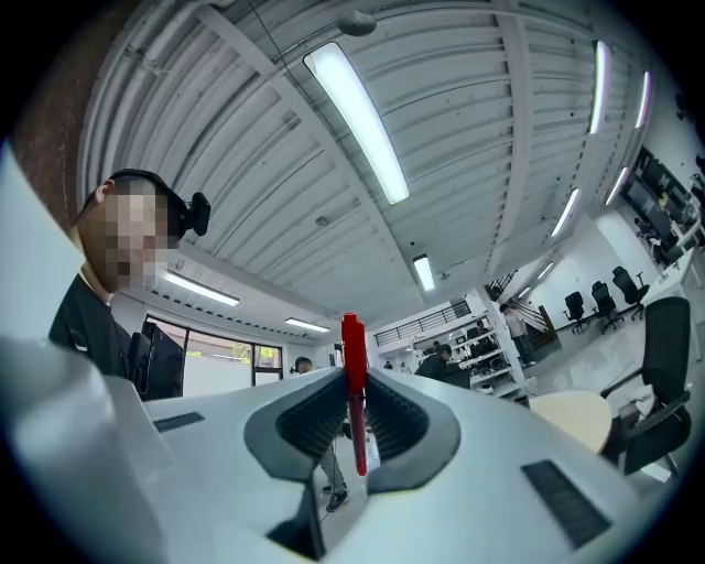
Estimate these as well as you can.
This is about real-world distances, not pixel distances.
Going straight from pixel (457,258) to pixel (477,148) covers two hundred one centimetres.
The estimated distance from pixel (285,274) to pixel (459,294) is three hundred ninety-eight centimetres.
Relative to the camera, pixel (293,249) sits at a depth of one hundred ninety-nine centimetres.
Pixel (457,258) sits two hundred eighty-four centimetres from the camera.
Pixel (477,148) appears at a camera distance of one hundred nineteen centimetres.
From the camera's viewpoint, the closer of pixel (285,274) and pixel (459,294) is pixel (285,274).
